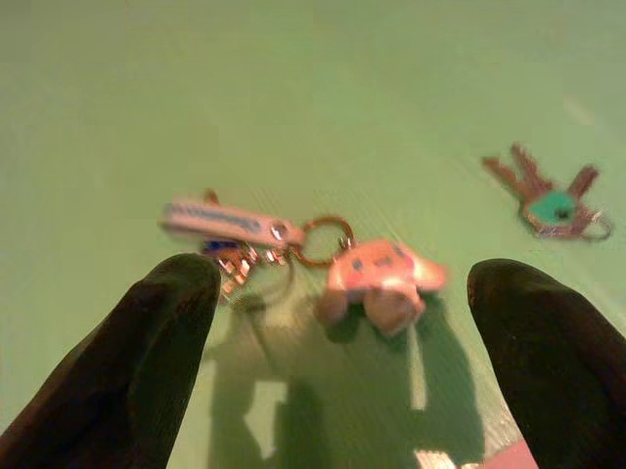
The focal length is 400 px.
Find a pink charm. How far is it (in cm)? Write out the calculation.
Pixel: (379, 274)
Opposite edges: (328, 273), (424, 305)
Span in pixels = sqrt((424 - 328)^2 + (305 - 273)^2) = 101 px
Actual span: about 3.4 cm
Distance from the camera = focal length * actual span / span in pixels = 400 * 3.4 / 101 = 13.5 cm
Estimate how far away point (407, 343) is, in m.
0.14
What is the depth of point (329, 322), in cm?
15.0
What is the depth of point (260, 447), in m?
0.13
